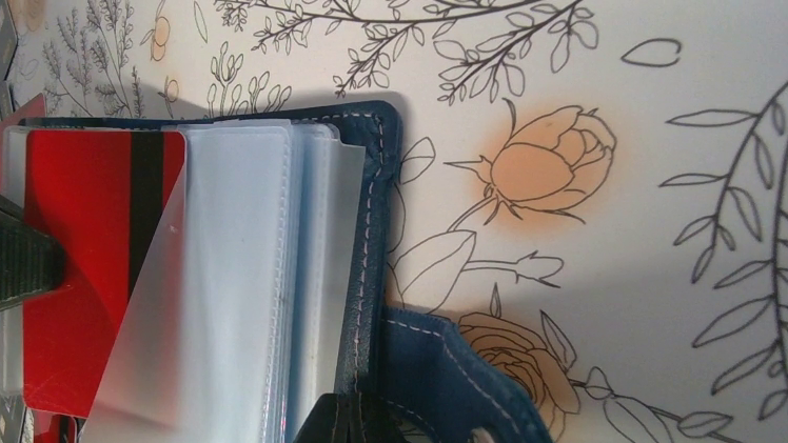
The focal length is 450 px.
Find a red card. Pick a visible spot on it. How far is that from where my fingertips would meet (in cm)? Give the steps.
Where the fingertips would meet: pixel (355, 417), depth ≈ 9.5 cm
Red card: pixel (100, 174), depth ≈ 13.0 cm
Ahead = object depth - fingertip depth = 13.0 - 9.5 = 3.5 cm
Right of the fingertips ≈ -7.3 cm
Down from the fingertips ≈ -5.8 cm
Distance = sqrt(ahead^2 + right^2 + down^2) = sqrt(3.5^2 + (-7.3)^2 + (-5.8)^2) = 10.0 cm
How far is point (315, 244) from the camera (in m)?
0.095
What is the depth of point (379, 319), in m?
0.094
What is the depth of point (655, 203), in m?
0.064
